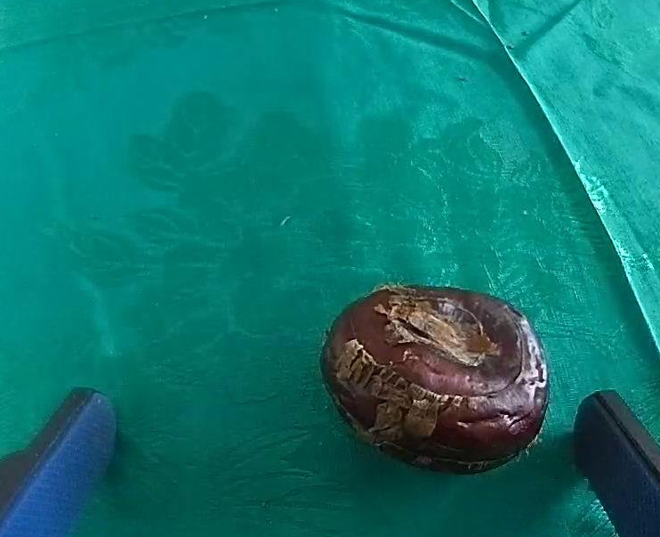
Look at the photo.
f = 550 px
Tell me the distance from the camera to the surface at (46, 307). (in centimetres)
13.1

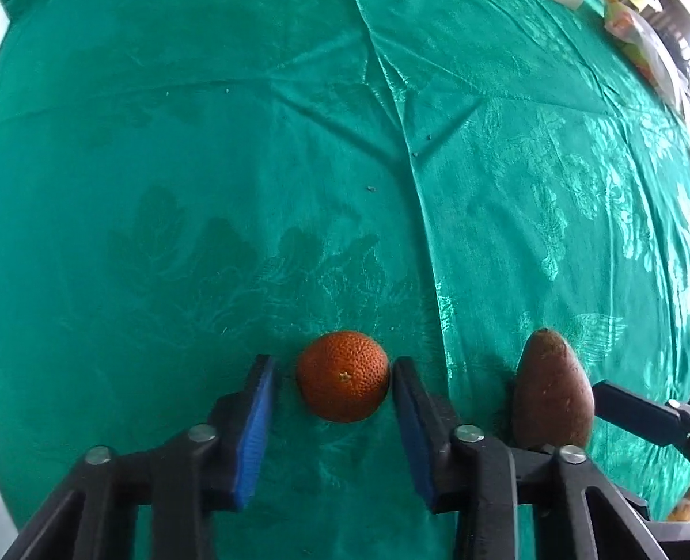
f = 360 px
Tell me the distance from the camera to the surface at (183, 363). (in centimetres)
11.9

